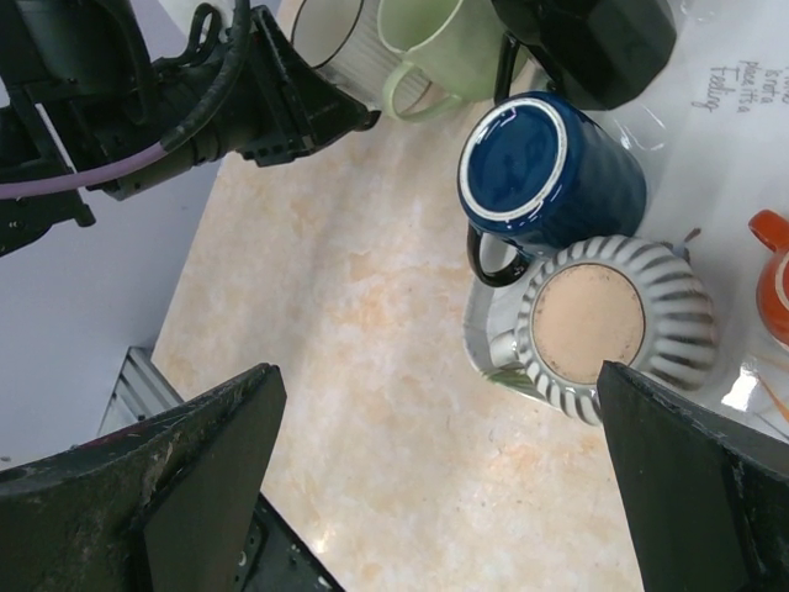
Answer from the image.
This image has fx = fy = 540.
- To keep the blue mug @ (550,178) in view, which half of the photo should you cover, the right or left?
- Left
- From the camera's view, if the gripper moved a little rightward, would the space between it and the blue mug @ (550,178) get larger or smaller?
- Smaller
